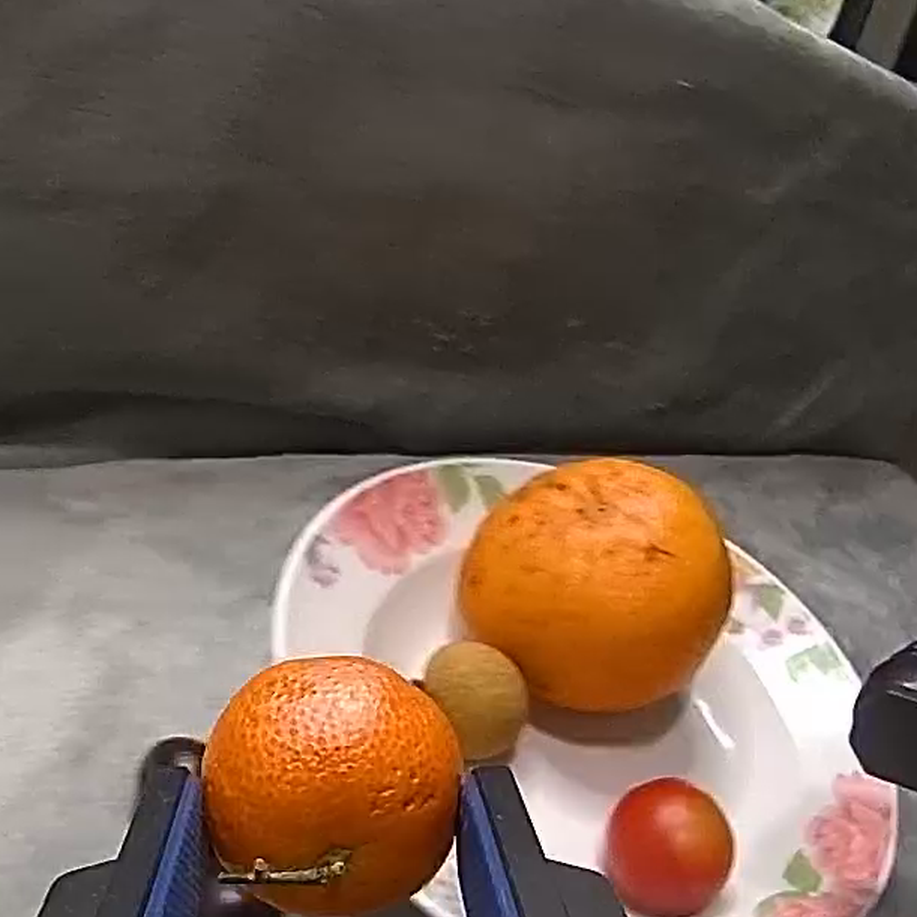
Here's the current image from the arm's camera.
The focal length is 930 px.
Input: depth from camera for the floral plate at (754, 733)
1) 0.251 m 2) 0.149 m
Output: 1) 0.251 m
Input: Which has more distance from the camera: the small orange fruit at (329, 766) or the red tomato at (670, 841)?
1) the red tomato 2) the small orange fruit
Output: 1) the red tomato
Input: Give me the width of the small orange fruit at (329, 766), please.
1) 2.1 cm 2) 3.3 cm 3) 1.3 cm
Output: 2) 3.3 cm
